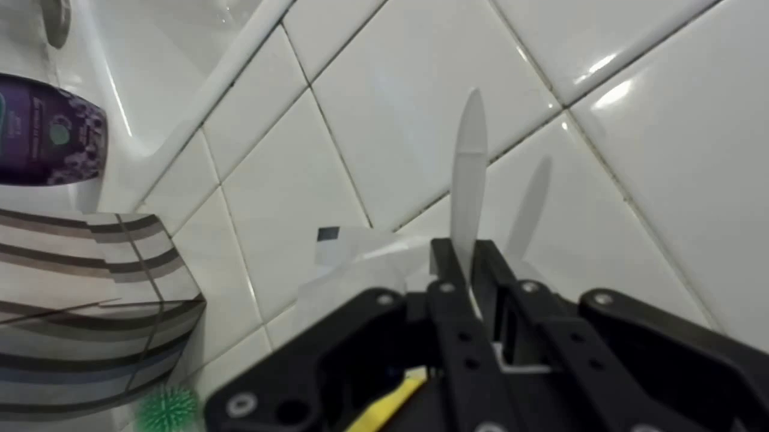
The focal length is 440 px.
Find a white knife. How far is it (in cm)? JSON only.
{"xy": [470, 162], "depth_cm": 16.2}
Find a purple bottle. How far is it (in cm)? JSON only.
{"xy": [51, 132], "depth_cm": 42.6}
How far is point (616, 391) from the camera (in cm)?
7.8
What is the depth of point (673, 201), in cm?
16.0
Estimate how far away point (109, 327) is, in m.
0.291
